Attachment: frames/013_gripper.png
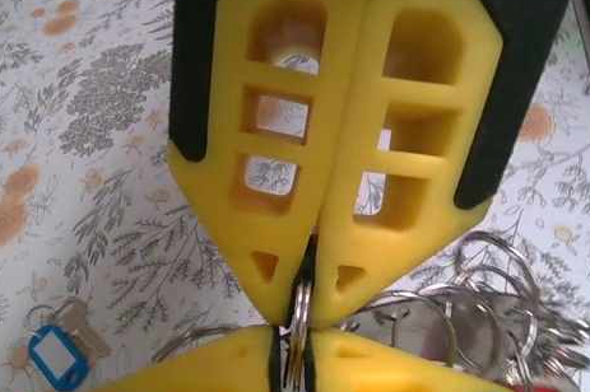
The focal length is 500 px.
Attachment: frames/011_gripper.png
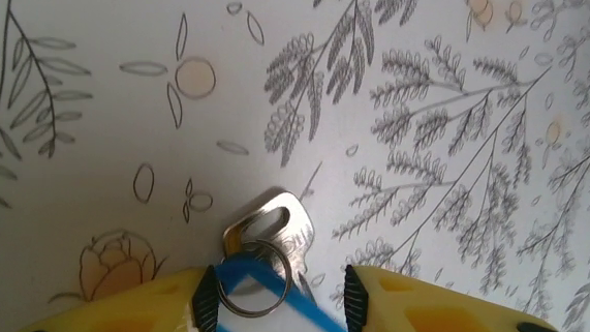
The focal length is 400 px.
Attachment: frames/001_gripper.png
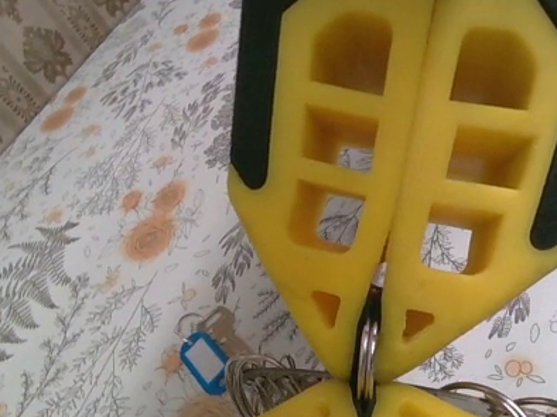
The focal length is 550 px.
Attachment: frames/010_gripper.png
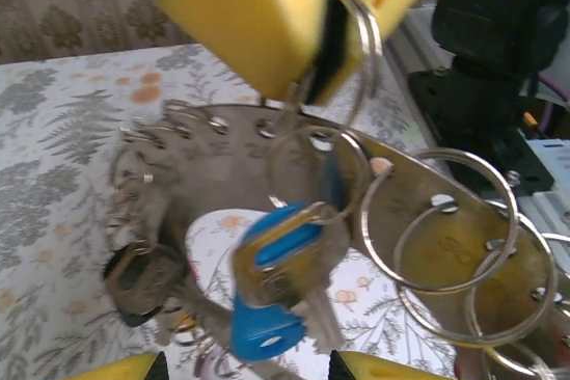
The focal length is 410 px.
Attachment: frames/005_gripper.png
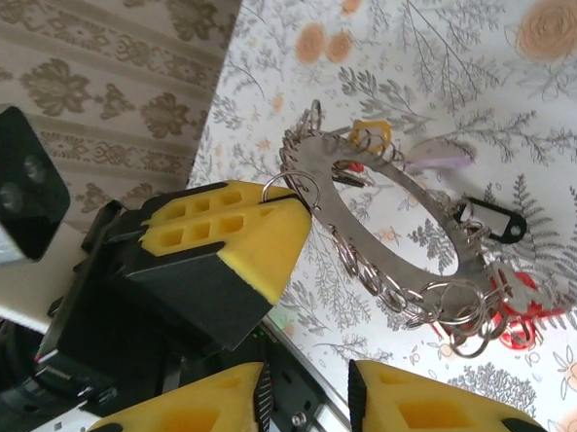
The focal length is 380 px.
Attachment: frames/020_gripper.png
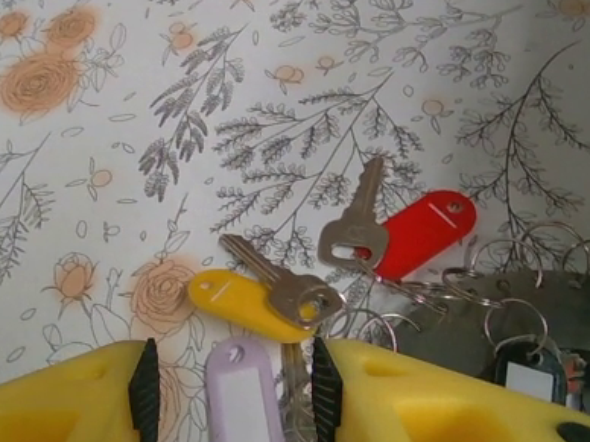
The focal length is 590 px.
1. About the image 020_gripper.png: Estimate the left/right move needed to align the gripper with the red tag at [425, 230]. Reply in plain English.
3 inches right to line up with the red tag at [425, 230].
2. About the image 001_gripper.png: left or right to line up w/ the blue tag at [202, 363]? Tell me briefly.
My answer: left.
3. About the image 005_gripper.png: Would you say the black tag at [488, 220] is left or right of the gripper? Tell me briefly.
Right, as far as I can tell.
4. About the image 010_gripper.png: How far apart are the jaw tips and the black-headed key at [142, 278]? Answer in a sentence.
The gap is 2 inches.
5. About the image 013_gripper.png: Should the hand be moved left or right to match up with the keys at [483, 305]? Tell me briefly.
right
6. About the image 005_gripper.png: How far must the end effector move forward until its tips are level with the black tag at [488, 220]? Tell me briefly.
About 7 inches along the axis.
